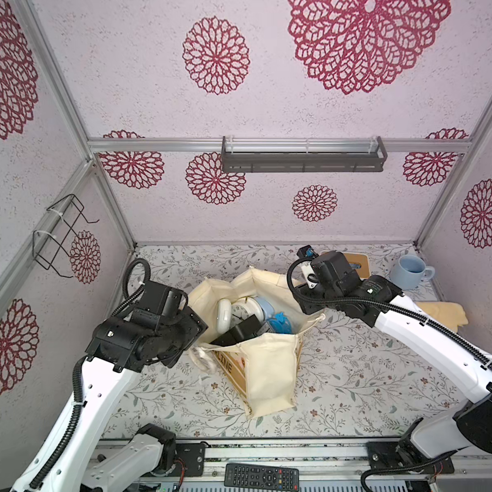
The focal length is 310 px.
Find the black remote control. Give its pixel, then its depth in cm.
(281, 479), 71.9 cm
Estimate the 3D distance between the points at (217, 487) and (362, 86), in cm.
109.1
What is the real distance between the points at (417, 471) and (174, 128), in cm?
108.9
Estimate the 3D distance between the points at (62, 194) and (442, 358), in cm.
96.9
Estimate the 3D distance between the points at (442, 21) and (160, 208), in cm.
98.0
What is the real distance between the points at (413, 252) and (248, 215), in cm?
67.1
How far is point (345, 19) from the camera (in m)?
0.720
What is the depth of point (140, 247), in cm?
124.0
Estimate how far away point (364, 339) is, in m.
0.967
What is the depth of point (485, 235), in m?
0.929
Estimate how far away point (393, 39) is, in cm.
75.5
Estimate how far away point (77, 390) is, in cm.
41.4
